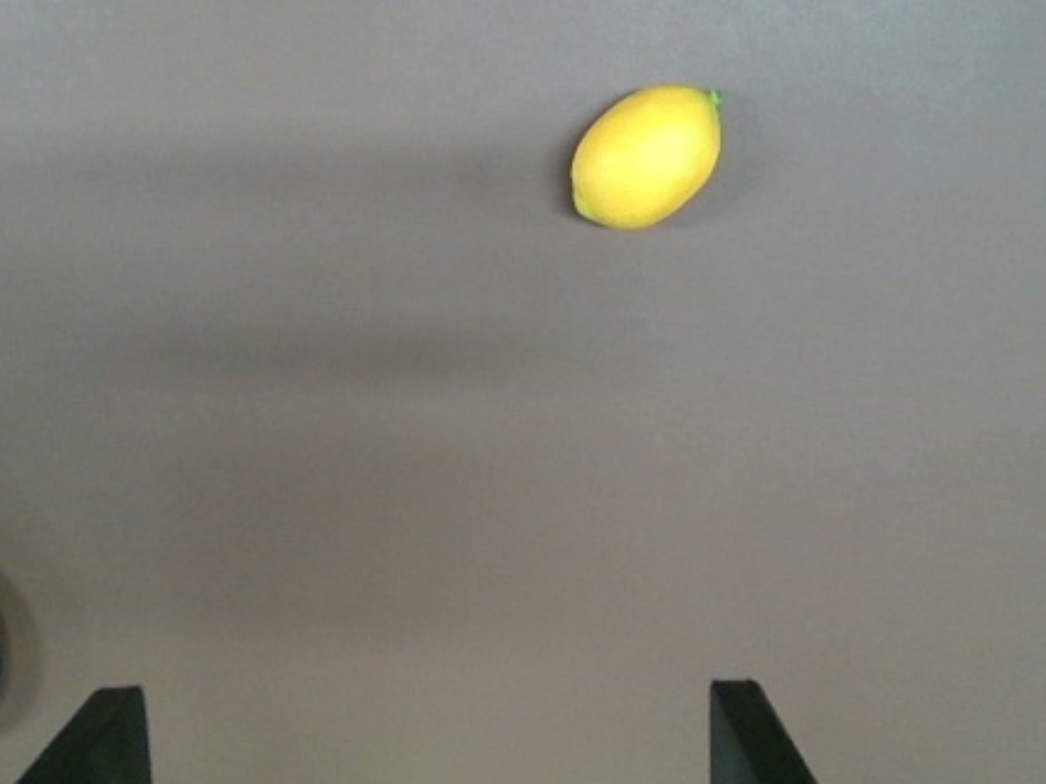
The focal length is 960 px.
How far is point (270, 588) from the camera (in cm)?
62.2
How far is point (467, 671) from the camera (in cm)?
62.6
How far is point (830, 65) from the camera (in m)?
0.500
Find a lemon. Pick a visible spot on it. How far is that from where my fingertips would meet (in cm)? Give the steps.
Where the fingertips would meet: pixel (431, 696), depth ≈ 16.4 cm
Lemon: pixel (650, 149), depth ≈ 47.0 cm
Forward = object depth − fingertip depth = 47.0 − 16.4 = 30.6 cm
Right of the fingertips ≈ 8.7 cm
Down from the fingertips ≈ -15.8 cm
Straight-line distance = √(forward² + right² + down²) = √(30.6² + 8.7² + (-15.8)²) = 35.5 cm
